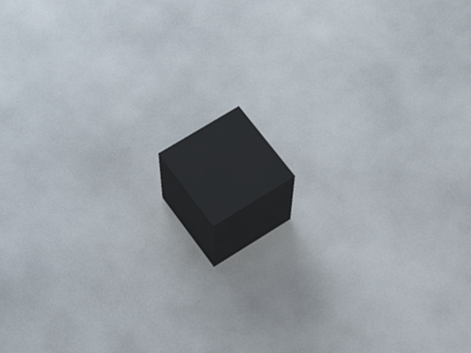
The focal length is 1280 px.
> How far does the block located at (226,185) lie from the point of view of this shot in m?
roughly 0.610 meters
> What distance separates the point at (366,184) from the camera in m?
roughly 0.664 meters
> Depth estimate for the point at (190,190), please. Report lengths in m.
roughly 0.609 meters
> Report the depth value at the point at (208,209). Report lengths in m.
roughly 0.604 meters
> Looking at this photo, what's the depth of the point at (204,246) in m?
roughly 0.637 meters
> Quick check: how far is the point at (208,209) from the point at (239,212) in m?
roughly 0.015 meters
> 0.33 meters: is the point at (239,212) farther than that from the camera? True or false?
true
